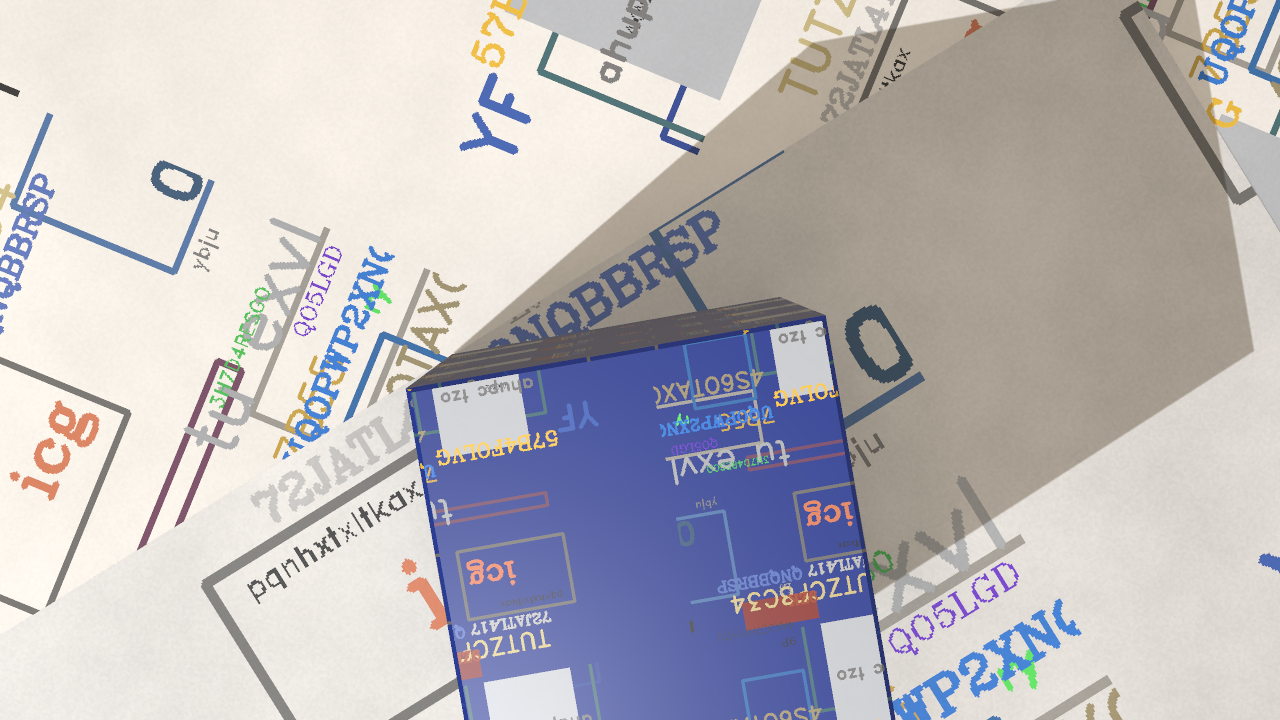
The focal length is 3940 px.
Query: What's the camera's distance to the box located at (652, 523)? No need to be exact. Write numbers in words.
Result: Sixty-six centimetres
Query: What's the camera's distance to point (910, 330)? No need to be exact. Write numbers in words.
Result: Eighty-five centimetres
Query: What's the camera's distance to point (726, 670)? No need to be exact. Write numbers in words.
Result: Sixty-six centimetres
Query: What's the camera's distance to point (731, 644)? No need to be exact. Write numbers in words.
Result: Sixty-six centimetres
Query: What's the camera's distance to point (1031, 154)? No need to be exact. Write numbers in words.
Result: Eighty-five centimetres
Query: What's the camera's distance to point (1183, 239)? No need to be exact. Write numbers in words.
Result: Eighty-five centimetres
